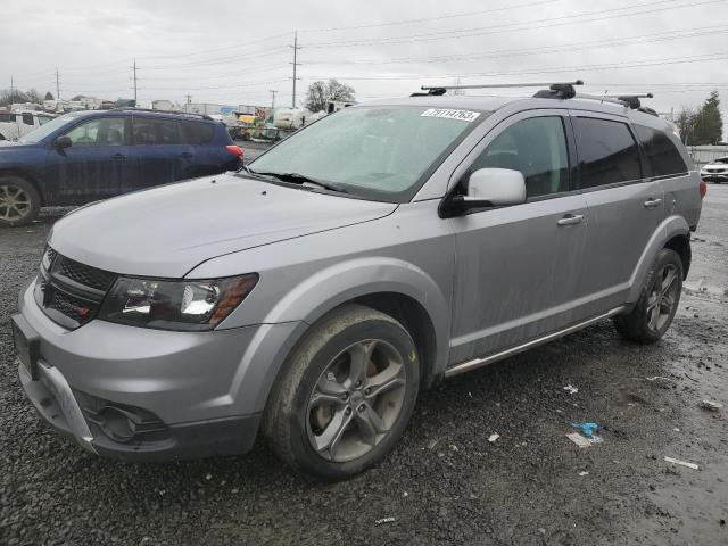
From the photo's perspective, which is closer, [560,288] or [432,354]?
[432,354]

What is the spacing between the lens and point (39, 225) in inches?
352

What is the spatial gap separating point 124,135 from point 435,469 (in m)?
8.07

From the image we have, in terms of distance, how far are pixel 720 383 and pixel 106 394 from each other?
3.94 m

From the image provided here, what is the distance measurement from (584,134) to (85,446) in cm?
326

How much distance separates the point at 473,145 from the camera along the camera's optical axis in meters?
3.11

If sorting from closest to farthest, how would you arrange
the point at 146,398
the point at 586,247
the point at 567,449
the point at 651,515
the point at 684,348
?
the point at 146,398 < the point at 651,515 < the point at 567,449 < the point at 586,247 < the point at 684,348

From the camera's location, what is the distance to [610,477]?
9.54 ft

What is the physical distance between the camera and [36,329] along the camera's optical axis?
2.50 metres

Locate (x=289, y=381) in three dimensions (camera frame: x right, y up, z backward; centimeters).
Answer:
(-30, -43, -243)

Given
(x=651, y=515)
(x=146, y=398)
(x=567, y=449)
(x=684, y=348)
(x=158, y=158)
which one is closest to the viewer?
(x=146, y=398)

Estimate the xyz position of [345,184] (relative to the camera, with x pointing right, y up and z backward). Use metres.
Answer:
(-0.10, 0.45, -3.12)

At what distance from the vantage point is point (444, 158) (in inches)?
120

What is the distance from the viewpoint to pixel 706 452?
323 centimetres

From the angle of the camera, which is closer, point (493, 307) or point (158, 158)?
point (493, 307)

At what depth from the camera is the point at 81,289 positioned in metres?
2.41

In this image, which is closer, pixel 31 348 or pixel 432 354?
pixel 31 348

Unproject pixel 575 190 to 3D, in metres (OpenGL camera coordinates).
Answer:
(1.29, 0.50, -3.71)

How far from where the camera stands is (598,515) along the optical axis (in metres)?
2.60

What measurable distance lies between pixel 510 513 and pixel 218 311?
4.88ft

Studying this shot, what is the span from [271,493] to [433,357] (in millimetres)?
996

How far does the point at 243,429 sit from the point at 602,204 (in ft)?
8.80

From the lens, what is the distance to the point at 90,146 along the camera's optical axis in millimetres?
8992
